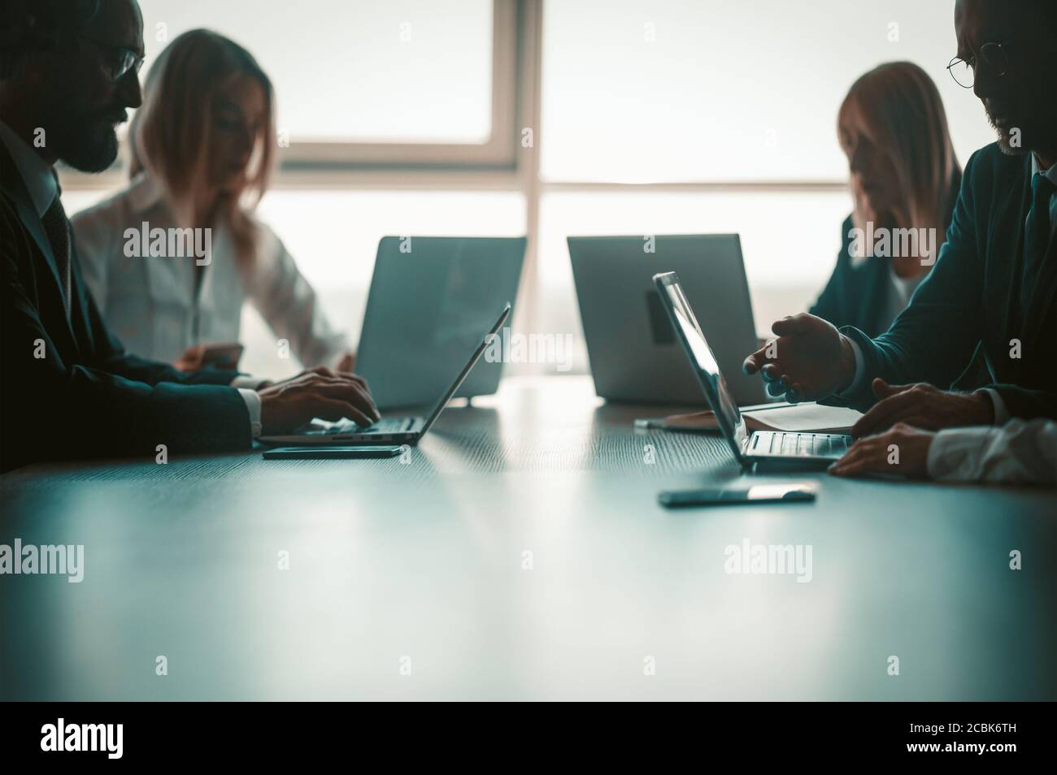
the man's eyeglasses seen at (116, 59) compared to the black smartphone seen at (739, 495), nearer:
black smartphone
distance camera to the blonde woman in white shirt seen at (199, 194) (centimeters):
269
